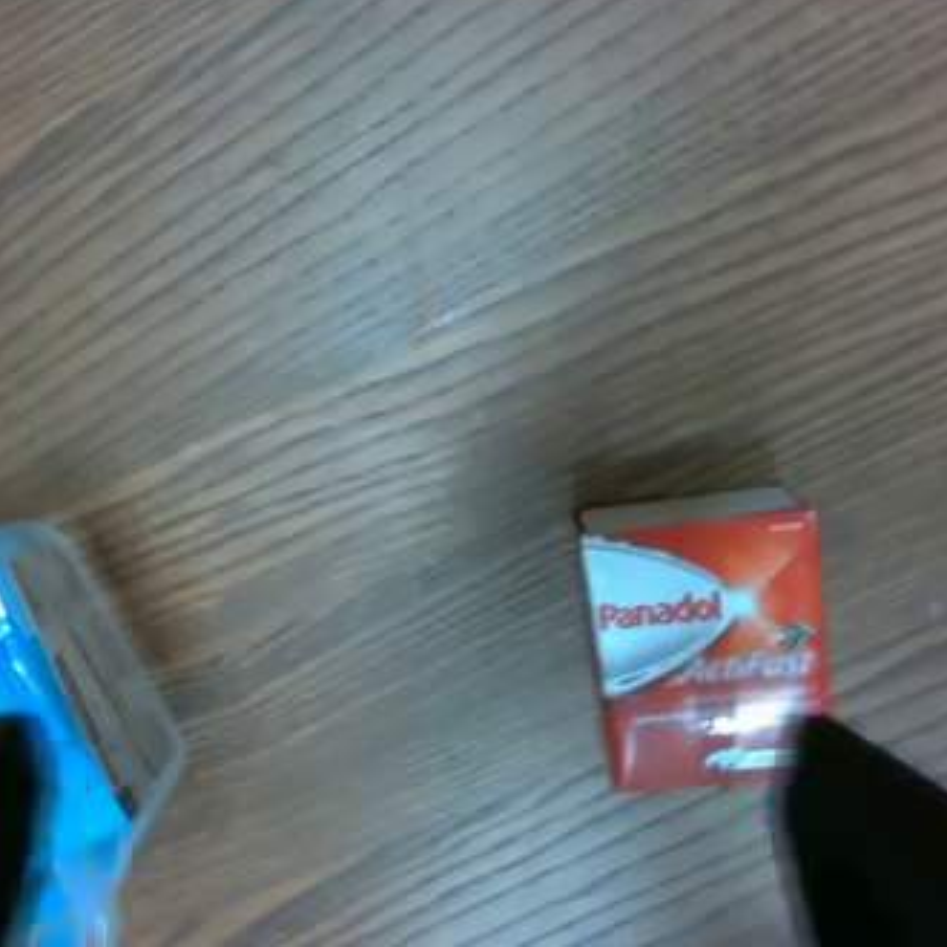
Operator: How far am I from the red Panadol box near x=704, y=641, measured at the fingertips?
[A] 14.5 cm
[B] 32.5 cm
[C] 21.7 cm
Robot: [C]
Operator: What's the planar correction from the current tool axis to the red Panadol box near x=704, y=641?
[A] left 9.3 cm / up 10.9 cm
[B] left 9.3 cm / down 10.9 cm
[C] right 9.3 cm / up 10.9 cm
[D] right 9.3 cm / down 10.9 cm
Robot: [D]
